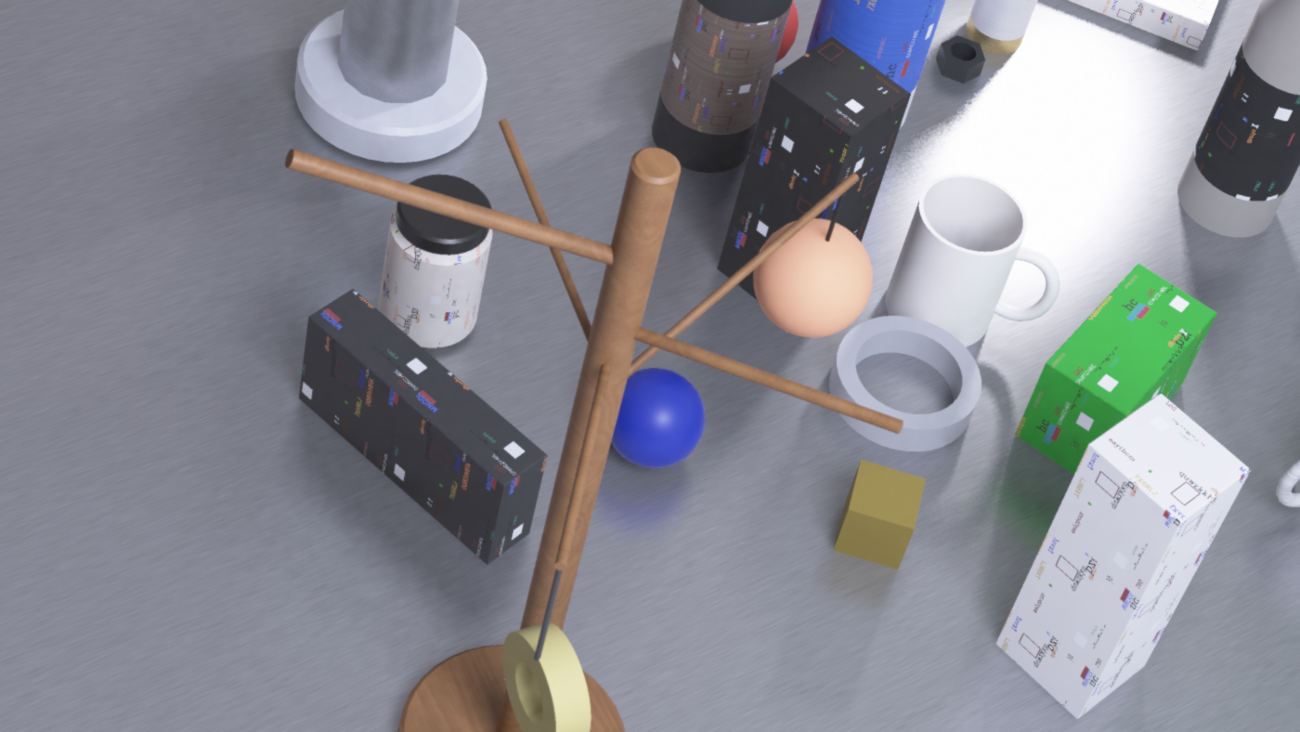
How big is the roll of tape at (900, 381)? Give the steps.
True size ≈ 10.1 cm
Endpoints: (835, 360), (975, 407)
Size in pixels = sqrt((975 - 835)^2 + (407 - 360)^2) = 148 px
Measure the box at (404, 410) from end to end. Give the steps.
True size ≈ 19.2 cm
Endpoints: (307, 325), (532, 523)
Size in pixels = sqrt((532 - 307)^2 + (523 - 325)^2) = 300 px
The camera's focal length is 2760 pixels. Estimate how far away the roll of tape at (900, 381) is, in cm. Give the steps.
Depth = focal length * true size / size in pixels = 2760 * 10.1 / 148 = 188.4 cm
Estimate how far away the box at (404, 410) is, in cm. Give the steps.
Depth = focal length * true size / size in pixels = 2760 * 19.2 / 300 = 176.6 cm
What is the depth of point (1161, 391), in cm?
190.9
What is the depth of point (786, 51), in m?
2.089
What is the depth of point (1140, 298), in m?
1.913
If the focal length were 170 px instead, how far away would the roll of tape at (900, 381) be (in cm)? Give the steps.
Depth = focal length * true size / size in pixels = 170 * 10.1 / 148 = 11.6 cm
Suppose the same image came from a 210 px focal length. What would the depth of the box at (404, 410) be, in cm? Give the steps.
Depth = focal length * true size / size in pixels = 210 * 19.2 / 300 = 13.4 cm
